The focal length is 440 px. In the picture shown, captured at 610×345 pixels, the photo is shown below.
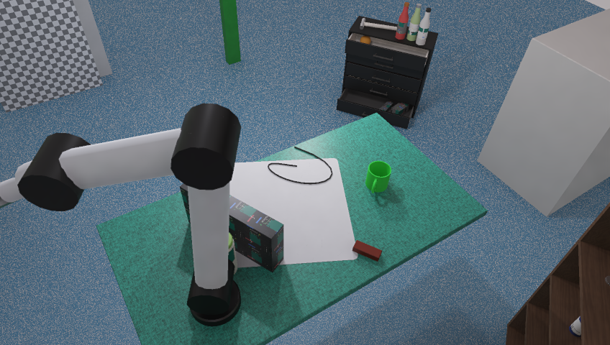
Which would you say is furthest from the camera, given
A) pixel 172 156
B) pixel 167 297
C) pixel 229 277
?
pixel 167 297

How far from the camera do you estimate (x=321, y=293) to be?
1265 millimetres

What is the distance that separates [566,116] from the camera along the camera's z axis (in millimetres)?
2284

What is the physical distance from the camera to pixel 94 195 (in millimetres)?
2625

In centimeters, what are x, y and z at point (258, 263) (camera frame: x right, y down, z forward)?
(-13.8, 27.0, 131.6)

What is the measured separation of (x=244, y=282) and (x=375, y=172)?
1.996 feet

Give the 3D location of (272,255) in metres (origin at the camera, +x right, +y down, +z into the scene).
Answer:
(-0.091, 0.232, 1.237)

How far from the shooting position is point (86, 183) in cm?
84.0

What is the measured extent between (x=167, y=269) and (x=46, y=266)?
4.504ft

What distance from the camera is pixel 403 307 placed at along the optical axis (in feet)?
7.225

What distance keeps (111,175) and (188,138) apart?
18.9 centimetres

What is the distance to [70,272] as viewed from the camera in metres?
2.272

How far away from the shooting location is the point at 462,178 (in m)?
2.823

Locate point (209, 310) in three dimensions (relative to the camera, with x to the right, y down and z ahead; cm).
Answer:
(-24.6, 35.7, 114.3)

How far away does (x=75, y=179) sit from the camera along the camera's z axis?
2.737 feet

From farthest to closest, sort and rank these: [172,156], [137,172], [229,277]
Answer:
[229,277], [137,172], [172,156]

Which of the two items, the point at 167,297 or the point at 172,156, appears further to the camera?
the point at 167,297

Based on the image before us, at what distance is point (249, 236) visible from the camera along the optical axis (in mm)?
1237

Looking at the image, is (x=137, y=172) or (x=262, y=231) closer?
(x=137, y=172)

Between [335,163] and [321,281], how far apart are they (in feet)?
1.600

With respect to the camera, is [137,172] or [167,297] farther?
[167,297]

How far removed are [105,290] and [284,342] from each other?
93.5 centimetres

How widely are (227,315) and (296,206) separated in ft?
1.441
